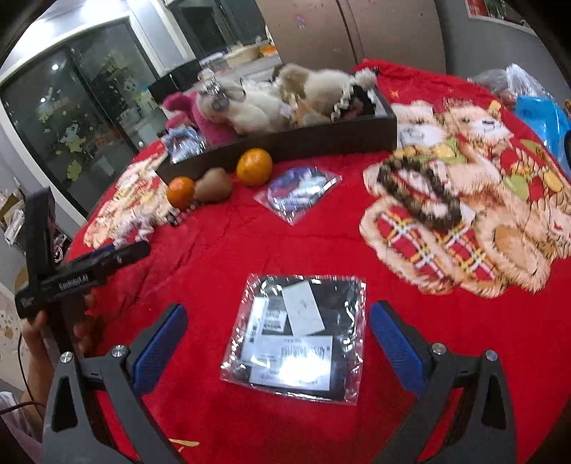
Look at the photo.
Between pixel (335,387) and pixel (310,115), what's the distance, in inches? Tell me briefly. -> Straight line: 9.2 inches.
If I'm looking through this camera, how far away is pixel (300,71), in inches? Tell me briefly. -> Pixel (300,71) sits about 8.0 inches away.
Tell me the depth offset from pixel (335,387) to pixel (322,76). I need it in inches. Tell me briefly. -> The gap is 4.0 inches.
Depth of pixel (293,128) from the viewer, in inches? Tell me briefly. -> I'd estimate 7.6 inches.
distance from camera to pixel (152,180), in inches? Tell me briefly. -> Depth: 14.1 inches.
In this picture, how far from the camera is pixel (387,403), in inches? Tell me briefly. -> Somewhere near 3.0 inches.
Could you work out the distance between pixel (322,76) and pixel (387,403), in inches? Tell me briefly. -> The distance is about 11.3 inches.
Work out how far pixel (310,115) is from the camera's viewpoint. I need it in inches. Tell me briefly. -> The camera is 8.0 inches from pixel (310,115).
